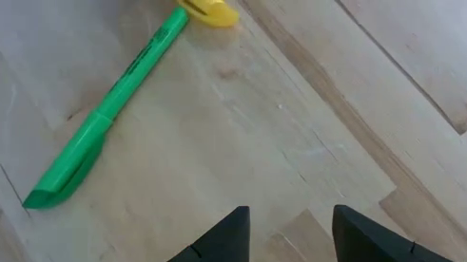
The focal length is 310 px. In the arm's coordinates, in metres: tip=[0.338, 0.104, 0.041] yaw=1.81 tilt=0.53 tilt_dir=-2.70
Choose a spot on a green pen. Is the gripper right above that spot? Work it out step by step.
Green pen: at (59, 181)
Where the gripper would land: (302, 223)
Error right in the image: about -0.127 m
Error up in the image: about 0.022 m
Image right, in the arm's axes = (cos(yaw), sin(yaw)) = (cos(1.81), sin(1.81)) = (-0.237, 0.972)
Image up, in the arm's axes = (-sin(yaw), cos(yaw)) = (-0.972, -0.237)
Move = error right * image right + error up * image up = -0.127 * (-0.237, 0.972) + 0.022 * (-0.972, -0.237) = (0.009, -0.129) m
New position = tip + move = (0.338, 0.104) + (0.009, -0.129) = (0.347, -0.025) m
Length of the move = sqrt(0.009^2 + (-0.129)^2) = 0.129 m
Lined up (within 0.02 m)? 0.129 >= 0.02, so no
